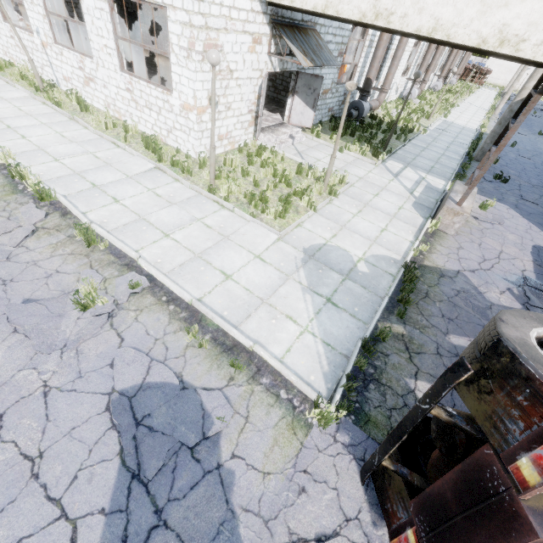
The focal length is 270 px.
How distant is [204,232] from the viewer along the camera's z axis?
7.00 meters

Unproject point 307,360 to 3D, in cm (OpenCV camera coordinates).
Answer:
(65, 159, 488)

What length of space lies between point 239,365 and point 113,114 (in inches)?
492

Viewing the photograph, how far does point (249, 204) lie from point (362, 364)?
5442mm

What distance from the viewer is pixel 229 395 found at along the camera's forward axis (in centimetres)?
423

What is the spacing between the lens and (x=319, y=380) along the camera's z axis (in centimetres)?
465

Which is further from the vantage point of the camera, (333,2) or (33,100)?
(33,100)

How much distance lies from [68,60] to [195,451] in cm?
1574

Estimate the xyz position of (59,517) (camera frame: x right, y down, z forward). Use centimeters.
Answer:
(-235, 273, 301)

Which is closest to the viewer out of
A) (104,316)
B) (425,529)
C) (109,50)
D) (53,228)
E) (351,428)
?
(425,529)

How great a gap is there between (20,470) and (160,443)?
5.11 feet

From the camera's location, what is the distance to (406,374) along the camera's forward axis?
5.01 meters

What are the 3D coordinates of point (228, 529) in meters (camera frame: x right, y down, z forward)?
(-0.50, 3.01, 3.16)

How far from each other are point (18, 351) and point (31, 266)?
1948mm

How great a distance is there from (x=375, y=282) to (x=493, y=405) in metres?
4.60

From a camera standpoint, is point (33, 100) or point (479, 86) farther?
point (479, 86)

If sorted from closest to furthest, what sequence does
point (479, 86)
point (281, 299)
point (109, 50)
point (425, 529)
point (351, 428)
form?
point (425, 529), point (351, 428), point (281, 299), point (109, 50), point (479, 86)

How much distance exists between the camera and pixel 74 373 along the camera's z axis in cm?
409

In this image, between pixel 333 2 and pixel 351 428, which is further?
pixel 333 2

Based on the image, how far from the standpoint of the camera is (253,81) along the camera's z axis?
1015cm

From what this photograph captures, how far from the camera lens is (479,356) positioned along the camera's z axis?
238cm

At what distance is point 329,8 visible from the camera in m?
7.59

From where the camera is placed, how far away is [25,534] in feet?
9.46
